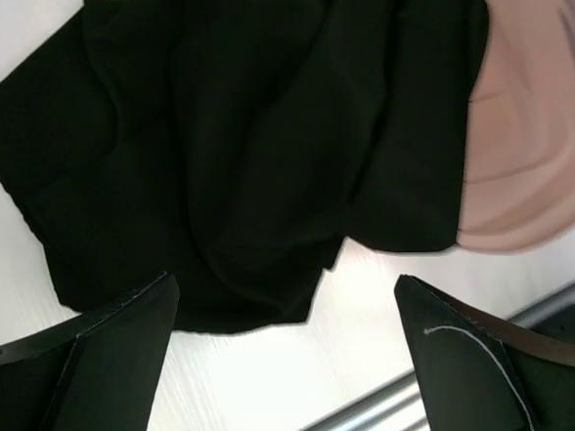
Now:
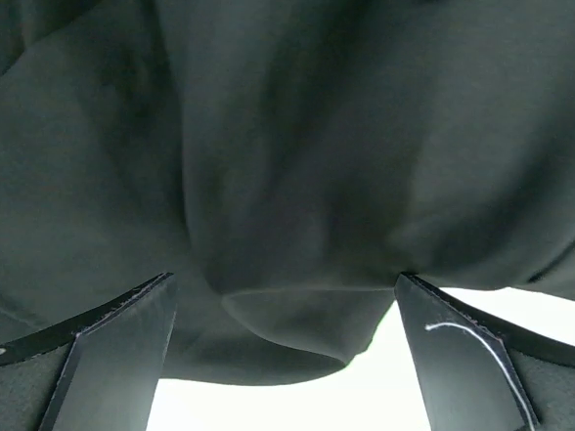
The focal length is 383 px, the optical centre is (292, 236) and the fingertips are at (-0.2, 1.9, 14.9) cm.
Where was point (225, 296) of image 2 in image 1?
[210, 249]
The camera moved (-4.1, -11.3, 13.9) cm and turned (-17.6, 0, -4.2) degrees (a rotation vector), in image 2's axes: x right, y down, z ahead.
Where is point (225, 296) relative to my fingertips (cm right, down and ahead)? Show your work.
Same point in image 1: (210, 249)
Lens distortion: small
Corrected for the turn = (210, 249) rotated by (17.6, 0, 4.2) degrees = (210, 122)
Shift in y = 122 - 296 = -174 px
Pixels from centre = 122 - 236 = -114 px
Depth = (focal length × move down - pixels from centre × move ahead) / shift = (383 × (-11.3) - (-114) × 13.9) / (-174) = (-4327.9 - (-1584.6)) / (-174) = -2743.3 / (-174) = 15.8 cm
Right of the camera = (x - centre x) × depth / focal length = (225 - 292) × 15.8 / 383 = -2.8 cm
Down from the camera = (y - centre y) × depth / focal length = (296 - 236) × 15.8 / 383 = 2.5 cm
From the fingertips = (right, down, depth) - fingertips = (-2.8, 2.5, 15.8) - (-0.2, 1.9, 14.9) = (-2.6, 0.6, 0.9) cm
Between the fingers? maybe
